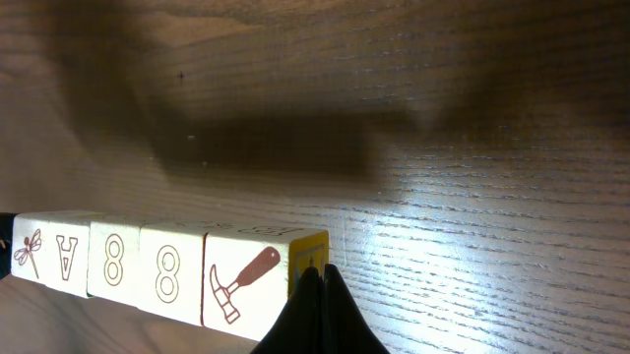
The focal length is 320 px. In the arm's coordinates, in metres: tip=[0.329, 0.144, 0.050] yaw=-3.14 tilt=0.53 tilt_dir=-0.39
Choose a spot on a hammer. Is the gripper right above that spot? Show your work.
Hammer: pixel (266, 261)
Where the gripper would land: (374, 225)
Error right in the image ≈ -0.013 m
Error up in the image ≈ 0.009 m, after correcting for the viewing angle (in raw pixels, the point is below the landing spot)
Image right, in the arm's axes = (cos(yaw), sin(yaw)) = (cos(-3.14), sin(-3.14)) = (-1.000, -0.002)
Image up, in the arm's axes = (-sin(yaw), cos(yaw)) = (0.002, -1.000)
Move = error right × image right + error up × image up = -0.013 × (-1.000, -0.002) + 0.009 × (0.002, -1.000) = (0.013, -0.009) m
New position = tip + move = (0.329, 0.144) + (0.013, -0.009) = (0.342, 0.135) m
Distance to move = √(0.013² + (-0.009)²) = 0.016 m
Lined up (within 0.02 m)? 0.016 < 0.02, so yes
